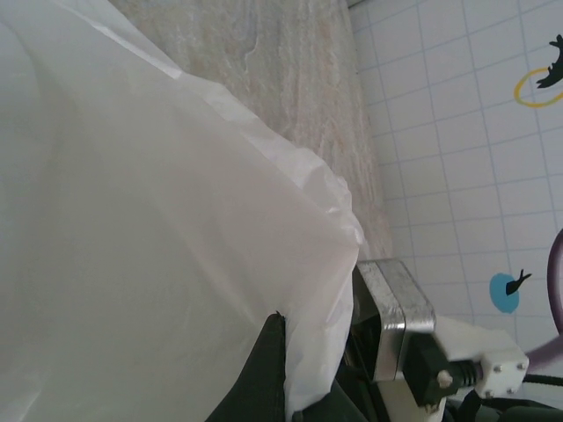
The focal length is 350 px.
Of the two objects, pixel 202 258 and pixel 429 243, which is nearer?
pixel 202 258

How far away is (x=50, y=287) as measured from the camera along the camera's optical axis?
0.189 meters

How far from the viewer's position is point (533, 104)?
605 mm

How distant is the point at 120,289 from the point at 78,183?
0.071 m

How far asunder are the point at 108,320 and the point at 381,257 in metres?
0.538

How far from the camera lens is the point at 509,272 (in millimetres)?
662

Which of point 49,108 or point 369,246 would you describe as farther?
point 369,246

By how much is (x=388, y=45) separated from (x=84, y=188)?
698 mm

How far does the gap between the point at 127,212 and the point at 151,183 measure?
25mm

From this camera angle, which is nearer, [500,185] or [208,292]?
[208,292]

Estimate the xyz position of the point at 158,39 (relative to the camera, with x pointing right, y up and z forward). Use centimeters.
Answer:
(-9.9, 14.1, 27.8)

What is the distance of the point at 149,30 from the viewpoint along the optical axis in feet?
0.890

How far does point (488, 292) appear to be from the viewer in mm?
687

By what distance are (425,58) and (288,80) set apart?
15.29 inches

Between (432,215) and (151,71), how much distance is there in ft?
2.128

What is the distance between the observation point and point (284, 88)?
1.431 feet

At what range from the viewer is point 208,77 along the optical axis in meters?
0.322

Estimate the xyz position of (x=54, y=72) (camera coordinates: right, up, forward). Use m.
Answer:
(-0.134, 0.083, 0.201)

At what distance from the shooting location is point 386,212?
760 millimetres

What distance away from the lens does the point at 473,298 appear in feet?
2.309

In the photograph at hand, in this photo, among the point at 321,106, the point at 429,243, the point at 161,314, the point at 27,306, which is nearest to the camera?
the point at 27,306

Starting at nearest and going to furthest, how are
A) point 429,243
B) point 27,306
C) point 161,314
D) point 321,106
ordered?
point 27,306 < point 161,314 < point 321,106 < point 429,243

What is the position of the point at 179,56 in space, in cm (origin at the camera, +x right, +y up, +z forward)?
(-8.7, 13.4, 29.5)
